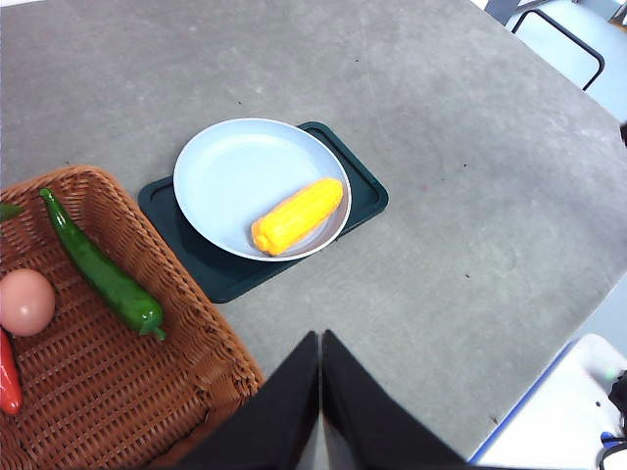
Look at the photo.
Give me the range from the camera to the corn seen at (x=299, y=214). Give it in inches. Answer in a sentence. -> Measured from the camera, the corn seen at (x=299, y=214) is 19.8 inches away.
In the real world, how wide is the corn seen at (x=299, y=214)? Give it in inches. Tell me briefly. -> Edge to edge, the corn seen at (x=299, y=214) spans 1.8 inches.
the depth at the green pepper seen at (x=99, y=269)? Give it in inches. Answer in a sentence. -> The estimated depth of the green pepper seen at (x=99, y=269) from the camera is 16.0 inches.
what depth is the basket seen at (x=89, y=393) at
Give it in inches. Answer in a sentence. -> The camera depth at the basket seen at (x=89, y=393) is 14.6 inches.
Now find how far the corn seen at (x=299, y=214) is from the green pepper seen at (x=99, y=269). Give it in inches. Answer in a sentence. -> The distance from the green pepper seen at (x=99, y=269) to the corn seen at (x=299, y=214) is 8.2 inches.
